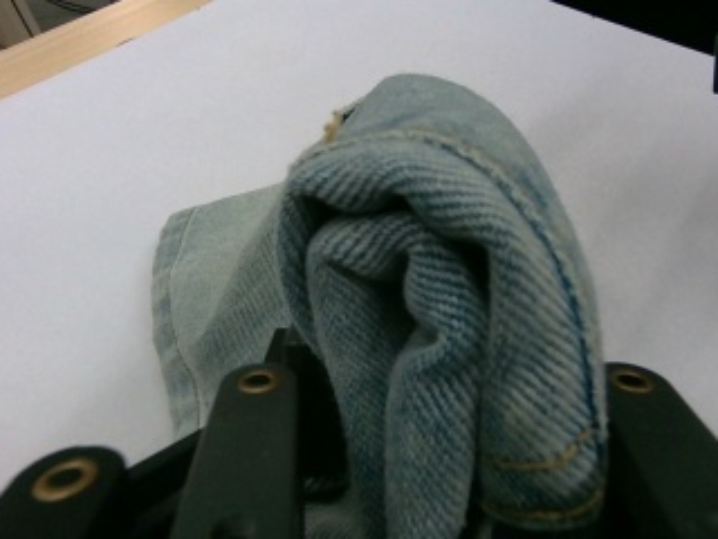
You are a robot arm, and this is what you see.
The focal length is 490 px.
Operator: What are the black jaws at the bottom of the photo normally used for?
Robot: gripping and holding objects
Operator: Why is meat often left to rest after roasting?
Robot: Resting lets the juices settle back through the meat so it stays moist when cut.
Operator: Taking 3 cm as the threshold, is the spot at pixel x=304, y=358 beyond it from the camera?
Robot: yes
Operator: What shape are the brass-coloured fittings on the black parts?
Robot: They are round, like small rings.
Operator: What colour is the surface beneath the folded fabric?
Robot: The surface is white.
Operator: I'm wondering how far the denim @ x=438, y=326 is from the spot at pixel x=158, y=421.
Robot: about 18.4 cm
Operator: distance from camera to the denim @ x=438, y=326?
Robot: about 6.1 cm
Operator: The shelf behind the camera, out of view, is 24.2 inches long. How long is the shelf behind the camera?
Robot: The shelf is 24.2 inches long.
